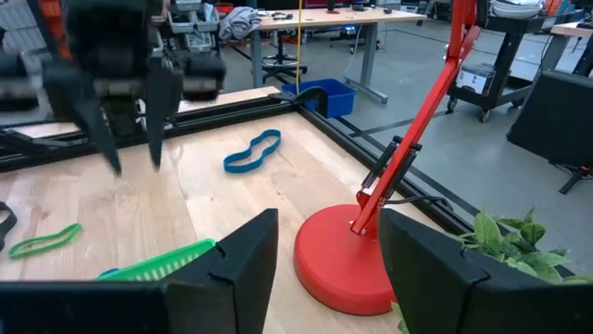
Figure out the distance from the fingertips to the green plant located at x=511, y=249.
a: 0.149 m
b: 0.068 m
a
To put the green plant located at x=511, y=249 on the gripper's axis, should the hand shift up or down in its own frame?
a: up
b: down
b
